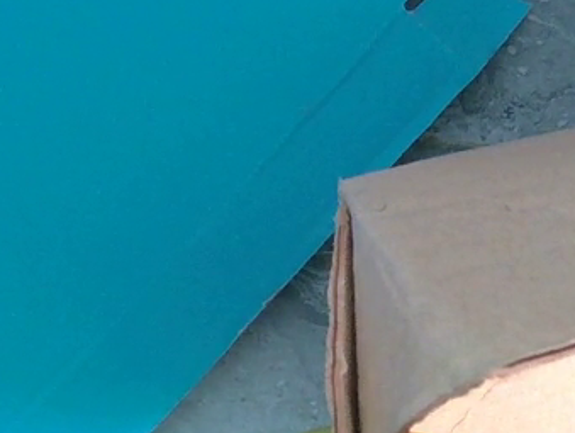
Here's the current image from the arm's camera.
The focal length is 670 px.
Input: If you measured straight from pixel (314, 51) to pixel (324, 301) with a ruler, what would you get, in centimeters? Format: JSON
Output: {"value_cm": 6.9}
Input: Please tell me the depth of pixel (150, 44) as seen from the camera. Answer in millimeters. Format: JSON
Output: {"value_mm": 183}
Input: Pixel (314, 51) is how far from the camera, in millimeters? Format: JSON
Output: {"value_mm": 176}
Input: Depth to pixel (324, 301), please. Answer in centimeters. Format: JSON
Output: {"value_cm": 19.0}
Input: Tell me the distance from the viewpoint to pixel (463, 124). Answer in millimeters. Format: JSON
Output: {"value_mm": 188}
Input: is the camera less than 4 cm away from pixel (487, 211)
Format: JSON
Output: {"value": false}
